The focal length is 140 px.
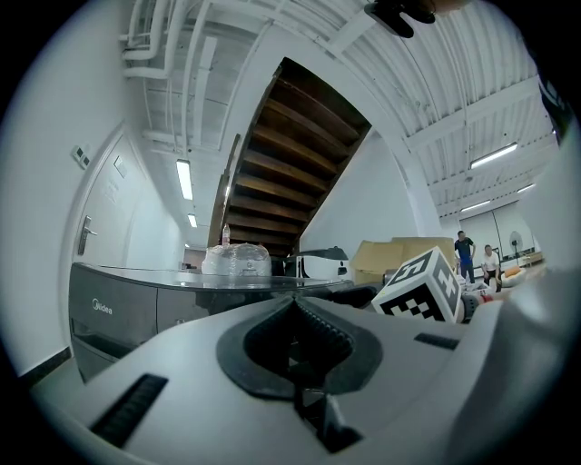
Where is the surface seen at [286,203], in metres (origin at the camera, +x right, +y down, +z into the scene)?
(-0.072, -0.389, 1.917)

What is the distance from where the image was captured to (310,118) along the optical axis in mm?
1215

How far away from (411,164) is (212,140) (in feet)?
9.838

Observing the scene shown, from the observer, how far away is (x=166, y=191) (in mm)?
2221

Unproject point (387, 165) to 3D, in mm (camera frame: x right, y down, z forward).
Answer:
(1063, -730, 1256)

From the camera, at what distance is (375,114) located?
103.6 centimetres

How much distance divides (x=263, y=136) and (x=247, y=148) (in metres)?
0.230

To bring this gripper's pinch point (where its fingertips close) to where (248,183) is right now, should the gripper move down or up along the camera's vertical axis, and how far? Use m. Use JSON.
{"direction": "up", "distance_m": 0.580}

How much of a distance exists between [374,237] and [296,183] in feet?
3.697

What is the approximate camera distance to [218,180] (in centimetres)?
233.7

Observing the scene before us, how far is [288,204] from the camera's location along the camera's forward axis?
1.932 m

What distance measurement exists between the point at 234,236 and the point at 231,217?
1.036ft

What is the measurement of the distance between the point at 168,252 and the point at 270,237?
9.555ft

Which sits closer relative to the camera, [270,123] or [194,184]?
[270,123]

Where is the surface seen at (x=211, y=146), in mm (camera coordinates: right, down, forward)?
(-1064, -1122, 1490)

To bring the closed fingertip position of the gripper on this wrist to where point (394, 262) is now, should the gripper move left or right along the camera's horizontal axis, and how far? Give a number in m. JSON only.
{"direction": "right", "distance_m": 0.542}

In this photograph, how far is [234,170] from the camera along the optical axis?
126.2cm

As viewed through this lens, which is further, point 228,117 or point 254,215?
point 254,215

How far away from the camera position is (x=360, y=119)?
1.260 metres

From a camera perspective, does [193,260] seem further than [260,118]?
Yes

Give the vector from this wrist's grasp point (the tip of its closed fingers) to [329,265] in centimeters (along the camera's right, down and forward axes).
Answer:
(35.4, 27.2, 113.2)

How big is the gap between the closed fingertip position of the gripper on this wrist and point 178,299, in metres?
0.162

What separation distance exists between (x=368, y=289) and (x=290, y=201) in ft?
5.775

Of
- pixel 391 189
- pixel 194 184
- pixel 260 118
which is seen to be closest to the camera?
pixel 260 118

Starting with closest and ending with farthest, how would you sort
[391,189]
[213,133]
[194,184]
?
[391,189] → [213,133] → [194,184]

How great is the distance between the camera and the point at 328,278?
3.939 ft

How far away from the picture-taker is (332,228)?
1822 mm
